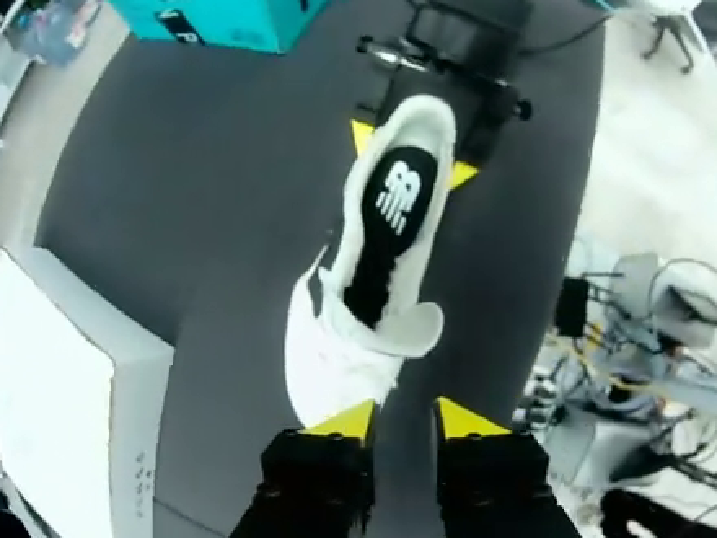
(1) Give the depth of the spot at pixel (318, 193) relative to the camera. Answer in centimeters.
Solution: The spot at pixel (318, 193) sits about 33.7cm away.
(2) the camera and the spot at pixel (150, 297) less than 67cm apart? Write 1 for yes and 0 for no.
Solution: 1
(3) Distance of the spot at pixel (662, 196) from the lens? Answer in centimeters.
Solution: 106.6cm.
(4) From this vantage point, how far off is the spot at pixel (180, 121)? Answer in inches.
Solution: It's roughly 13.8in from the lens.
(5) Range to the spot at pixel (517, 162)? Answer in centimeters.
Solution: That's 33.2cm.
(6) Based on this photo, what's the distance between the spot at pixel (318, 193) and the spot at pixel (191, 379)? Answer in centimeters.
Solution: My estimate is 24.1cm.
